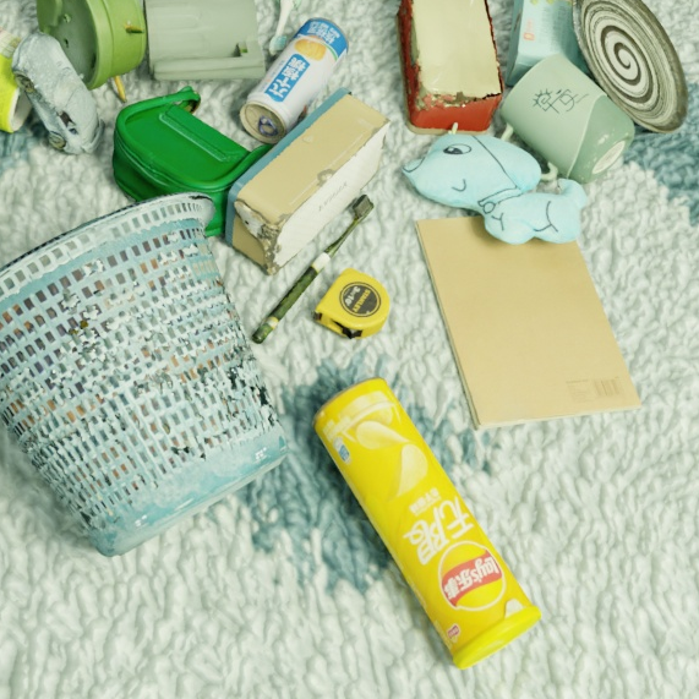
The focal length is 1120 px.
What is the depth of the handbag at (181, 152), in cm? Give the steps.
Edges: (117, 116), (235, 182)
True size across the view ≈ 12.0 cm
Apparent size = sqrt((235 - 117)^2 + (182 - 116)^2) = 135 px
Distance = focal length * true size / apparent size = 1120 * 12.0 / 135 = 99.6 cm
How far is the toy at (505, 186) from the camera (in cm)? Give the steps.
Edges: (427, 149), (579, 236)
True size across the view ≈ 16.1 cm
Apparent size = sqrt((579 - 427)^2 + (236 - 149)^2) = 175 px
Distance = focal length * true size / apparent size = 1120 * 16.1 / 175 = 103.0 cm
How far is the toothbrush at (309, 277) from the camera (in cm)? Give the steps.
Edges: (369, 198), (252, 340)
True size across the view ≈ 16.1 cm
Apparent size = sqrt((369 - 252)^2 + (340 - 198)^2) = 184 px
Distance = focal length * true size / apparent size = 1120 * 16.1 / 184 = 98.0 cm
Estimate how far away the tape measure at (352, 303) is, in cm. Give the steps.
Edges: (375, 278), (335, 332)
True size across the view ≈ 5.7 cm
Apparent size = sqrt((375 - 335)^2 + (332 - 278)^2) = 67 px
Distance = focal length * true size / apparent size = 1120 * 5.7 / 67 = 95.3 cm
